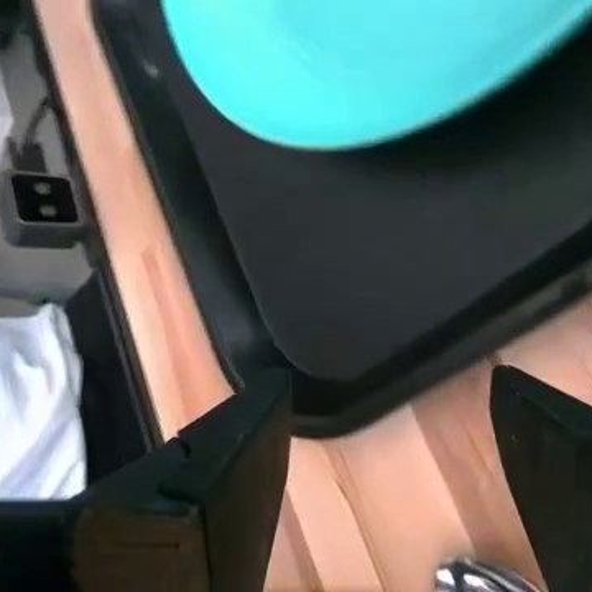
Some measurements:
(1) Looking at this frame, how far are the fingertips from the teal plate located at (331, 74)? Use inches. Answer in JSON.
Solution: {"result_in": 6.4}
